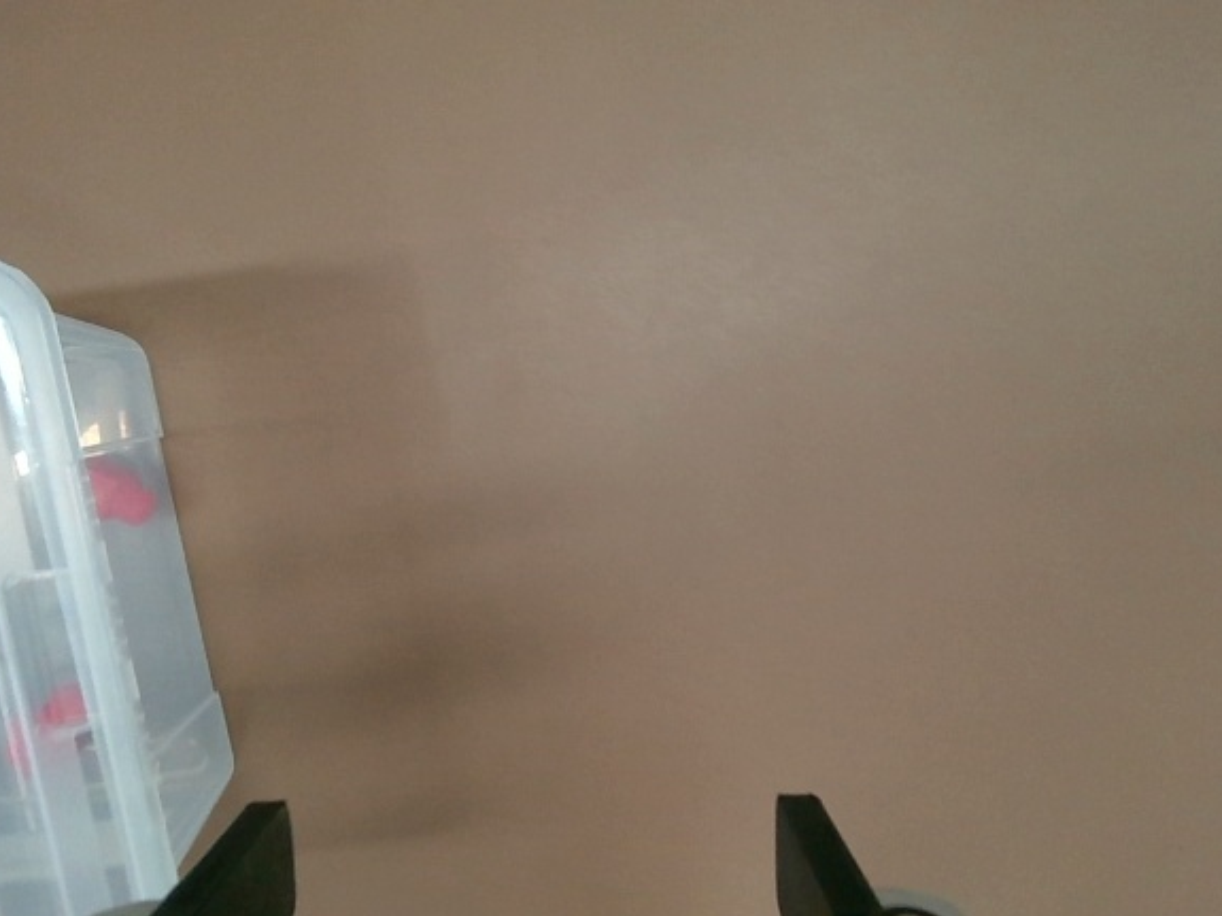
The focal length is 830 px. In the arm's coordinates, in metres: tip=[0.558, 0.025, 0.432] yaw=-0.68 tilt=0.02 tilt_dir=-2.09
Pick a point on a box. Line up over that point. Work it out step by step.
Box: at (113, 744)
Where the gripper would land: (566, 512)
Gap right in the picture ≈ -0.225 m
Gap up in the picture ≈ -0.086 m
Picture right, in the arm's axes = (cos(yaw), sin(yaw)) = (cos(-0.68), sin(-0.68)) = (0.778, -0.629)
Picture up, in the arm's axes = (-sin(yaw), cos(yaw)) = (0.629, 0.778)
Move = gap right · picture right + gap up · picture up = -0.225 · (0.778, -0.629) + (-0.086) · (0.629, 0.778) = (-0.229, 0.075) m
New position = tip + move = (0.558, 0.025) + (-0.229, 0.075) = (0.329, 0.100) m
Distance to move = √((-0.229)² + 0.075²) = 0.241 m
Lined up to begin with (within 0.02 m)? 0.241 ≥ 0.02, so no
